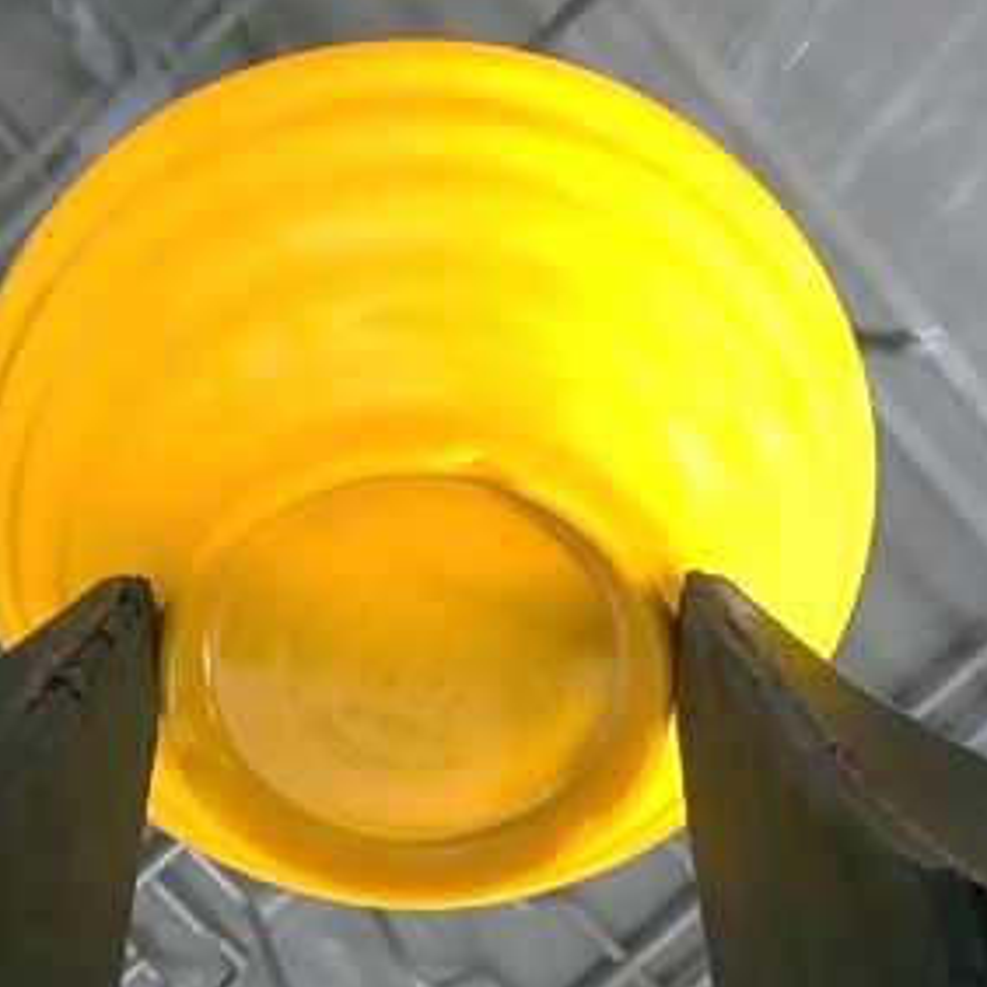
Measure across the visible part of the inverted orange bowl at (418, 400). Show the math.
Real size ~ 9.1 cm
Edges: (165, 686), (754, 179)
Size in the image = sqrt((754 - 165)**2 + (686 - 179)**2) = 777 px
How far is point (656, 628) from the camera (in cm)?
14.3
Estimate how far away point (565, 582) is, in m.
0.142
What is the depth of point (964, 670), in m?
0.340
